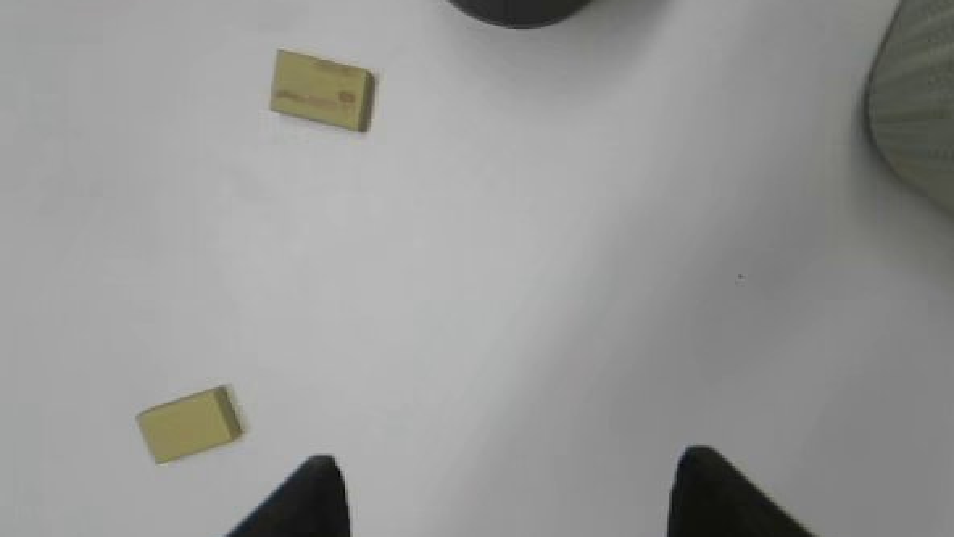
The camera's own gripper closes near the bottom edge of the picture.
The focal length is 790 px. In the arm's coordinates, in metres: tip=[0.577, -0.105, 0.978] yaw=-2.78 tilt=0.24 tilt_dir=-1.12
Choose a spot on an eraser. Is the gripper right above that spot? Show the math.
Eraser: at (184, 426)
Going straight down, the gripper lands at: (512, 321)
Error right in the image ≈ -0.127 m
Error up in the image ≈ -0.040 m
Image right, in the arm's axes = (cos(yaw), sin(yaw)) = (cos(-2.78), sin(-2.78)) = (-0.935, -0.354)
Image up, in the arm's axes = (-sin(yaw), cos(yaw)) = (0.354, -0.935)
Move = error right · image right + error up · image up = -0.127 · (-0.935, -0.354) + (-0.040) · (0.354, -0.935) = (0.105, 0.082) m
New position = tip + move = (0.577, -0.105) + (0.105, 0.082) = (0.682, -0.023) m
Distance to move = √(0.105² + 0.082²) = 0.133 m
Lined up (within 0.02 m)? 0.133 ≥ 0.02, so no
